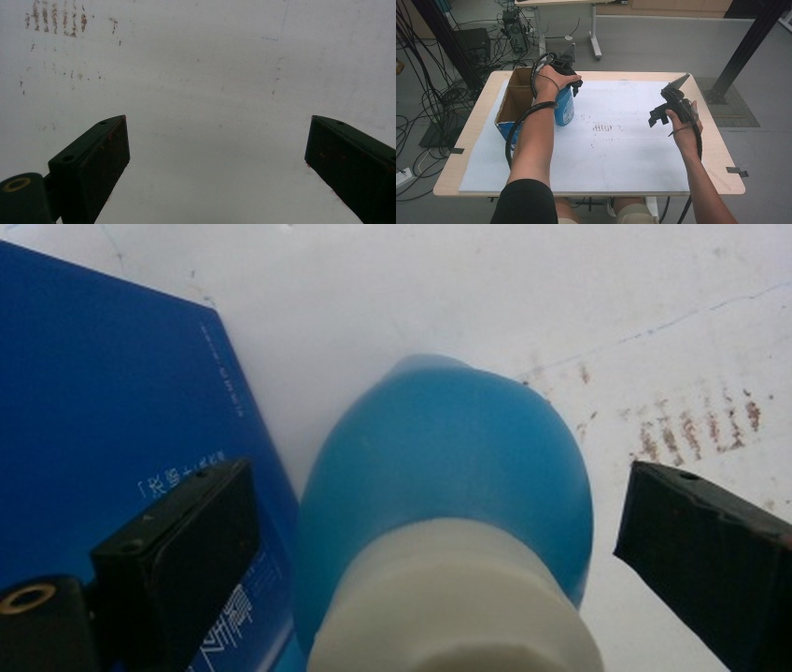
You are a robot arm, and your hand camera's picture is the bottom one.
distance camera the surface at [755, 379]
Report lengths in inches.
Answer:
It's 8.5 inches away.
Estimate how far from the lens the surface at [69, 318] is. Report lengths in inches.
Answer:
I'd estimate 4.5 inches.
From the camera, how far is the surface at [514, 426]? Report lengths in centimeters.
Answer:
Close to 6.4 centimeters.
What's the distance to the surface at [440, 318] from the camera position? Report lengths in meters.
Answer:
About 0.215 meters.
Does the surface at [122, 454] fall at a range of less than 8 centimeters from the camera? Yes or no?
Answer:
No
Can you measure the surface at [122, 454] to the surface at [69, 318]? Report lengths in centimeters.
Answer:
I get 4.2 centimeters.
